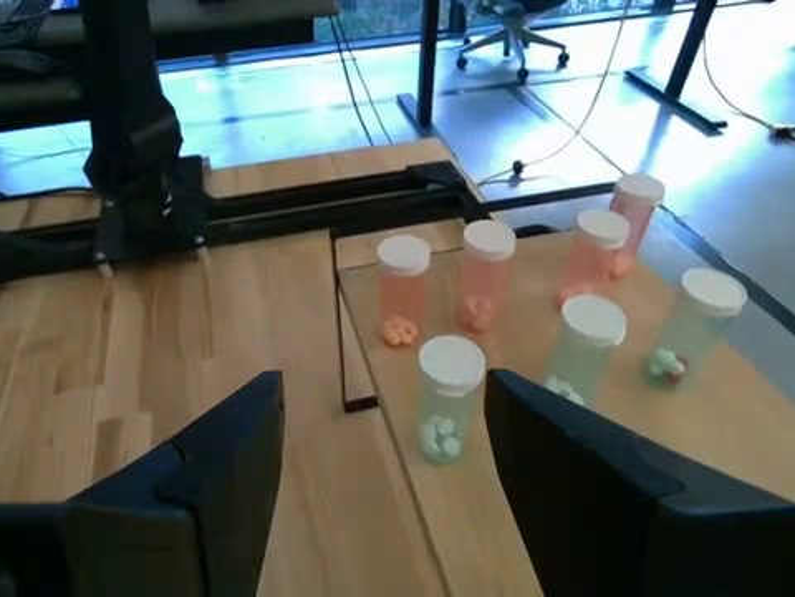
(1) how much to nudge the hand left or right for the white cap at column 451, row 355
Measure in centimetres.
Solution: 3.4 centimeters to the right
(2) Does the extended centerline of the gripper come within 3.9 centimeters of the pink bottle at column 487, row 234?
Solution: no
(3) how far in front of the tool tip is the pink bottle at column 487, row 234, along the approach
Measure in centimetres.
Solution: 17.5 centimeters
